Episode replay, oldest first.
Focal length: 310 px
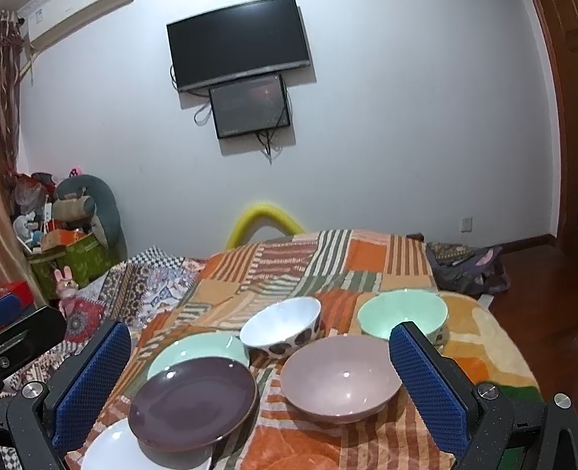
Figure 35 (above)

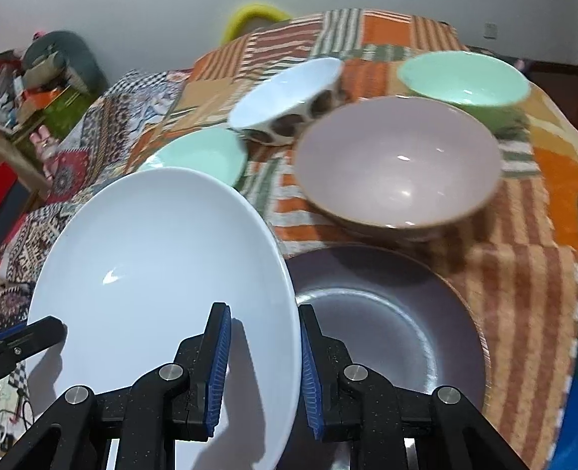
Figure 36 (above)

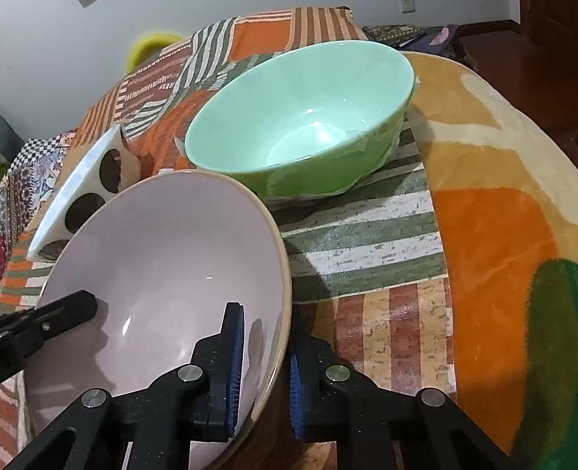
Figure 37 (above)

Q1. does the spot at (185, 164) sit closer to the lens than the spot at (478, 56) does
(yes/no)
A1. yes

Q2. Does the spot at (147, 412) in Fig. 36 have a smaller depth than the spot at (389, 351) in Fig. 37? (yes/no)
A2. yes

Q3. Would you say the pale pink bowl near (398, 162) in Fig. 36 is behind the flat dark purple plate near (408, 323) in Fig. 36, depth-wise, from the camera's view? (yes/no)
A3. yes

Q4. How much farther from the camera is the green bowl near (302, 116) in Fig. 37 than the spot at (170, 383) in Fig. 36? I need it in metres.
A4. 0.18

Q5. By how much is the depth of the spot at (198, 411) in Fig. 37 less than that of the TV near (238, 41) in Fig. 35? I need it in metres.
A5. 1.32

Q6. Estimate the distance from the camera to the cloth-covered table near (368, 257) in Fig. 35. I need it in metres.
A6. 0.86

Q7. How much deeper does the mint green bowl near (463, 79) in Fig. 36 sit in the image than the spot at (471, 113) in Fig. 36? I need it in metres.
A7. 0.07

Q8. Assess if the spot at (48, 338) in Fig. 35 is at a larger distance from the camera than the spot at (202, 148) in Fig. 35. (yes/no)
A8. no

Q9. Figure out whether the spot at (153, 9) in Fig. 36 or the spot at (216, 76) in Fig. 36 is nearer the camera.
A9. spot at (216, 76) in Fig. 36

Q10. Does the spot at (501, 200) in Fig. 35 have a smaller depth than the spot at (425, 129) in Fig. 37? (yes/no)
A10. no

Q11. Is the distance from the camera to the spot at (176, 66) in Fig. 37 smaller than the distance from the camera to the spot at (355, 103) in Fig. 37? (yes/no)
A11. no

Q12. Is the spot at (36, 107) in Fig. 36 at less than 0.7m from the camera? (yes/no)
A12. no

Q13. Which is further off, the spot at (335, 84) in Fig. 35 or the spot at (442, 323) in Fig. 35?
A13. spot at (335, 84) in Fig. 35

